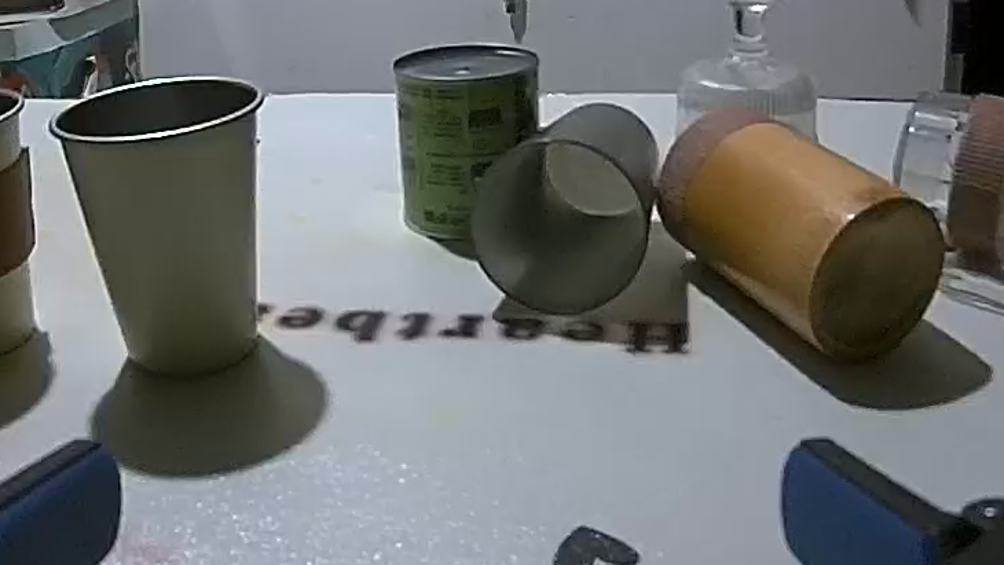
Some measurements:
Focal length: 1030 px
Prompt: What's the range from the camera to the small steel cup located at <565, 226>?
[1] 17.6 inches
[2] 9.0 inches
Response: 1

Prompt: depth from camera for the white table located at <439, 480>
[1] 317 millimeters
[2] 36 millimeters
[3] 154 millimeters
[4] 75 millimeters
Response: 1

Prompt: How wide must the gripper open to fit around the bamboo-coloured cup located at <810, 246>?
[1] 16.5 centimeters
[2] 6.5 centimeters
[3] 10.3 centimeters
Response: 2

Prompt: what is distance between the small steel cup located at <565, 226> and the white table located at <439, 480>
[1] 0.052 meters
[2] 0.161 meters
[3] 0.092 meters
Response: 2

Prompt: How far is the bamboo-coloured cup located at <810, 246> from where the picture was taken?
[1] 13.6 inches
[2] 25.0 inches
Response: 1

